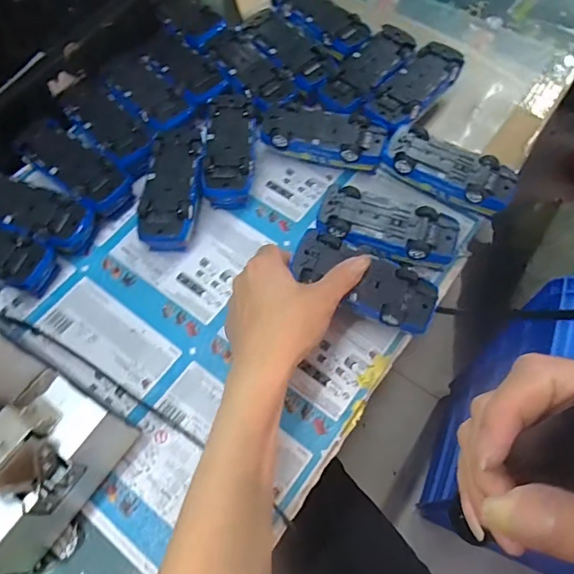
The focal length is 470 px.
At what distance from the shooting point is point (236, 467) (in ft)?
0.924

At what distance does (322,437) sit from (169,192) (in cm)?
26.7

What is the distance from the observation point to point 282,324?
33.6 cm

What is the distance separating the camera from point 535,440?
17.5 centimetres

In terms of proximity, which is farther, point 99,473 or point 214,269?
point 214,269

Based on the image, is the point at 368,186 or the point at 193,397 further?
the point at 368,186

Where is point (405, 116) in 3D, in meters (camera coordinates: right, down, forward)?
(0.126, -0.180, 0.496)

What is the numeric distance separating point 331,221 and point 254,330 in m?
0.154

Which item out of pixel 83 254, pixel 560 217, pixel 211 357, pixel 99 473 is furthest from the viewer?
pixel 560 217

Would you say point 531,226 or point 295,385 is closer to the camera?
point 295,385

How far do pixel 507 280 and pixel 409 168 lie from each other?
2.585ft

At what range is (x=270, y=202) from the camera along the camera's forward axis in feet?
1.623

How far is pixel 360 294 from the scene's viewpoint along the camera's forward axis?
40.3cm

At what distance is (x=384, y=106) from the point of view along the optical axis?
50.3cm

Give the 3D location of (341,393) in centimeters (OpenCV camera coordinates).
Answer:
(4.6, 9.1, 40.1)

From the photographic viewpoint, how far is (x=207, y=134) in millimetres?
484

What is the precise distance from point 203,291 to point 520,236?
89.3cm

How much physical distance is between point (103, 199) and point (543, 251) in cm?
94.9

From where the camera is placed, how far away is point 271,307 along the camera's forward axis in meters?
0.341

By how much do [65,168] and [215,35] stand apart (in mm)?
236

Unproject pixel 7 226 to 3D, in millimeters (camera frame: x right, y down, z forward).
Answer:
(-264, -58, 443)

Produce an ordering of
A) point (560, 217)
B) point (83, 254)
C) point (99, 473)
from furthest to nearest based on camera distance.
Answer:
point (560, 217), point (83, 254), point (99, 473)

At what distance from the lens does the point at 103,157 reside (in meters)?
0.477
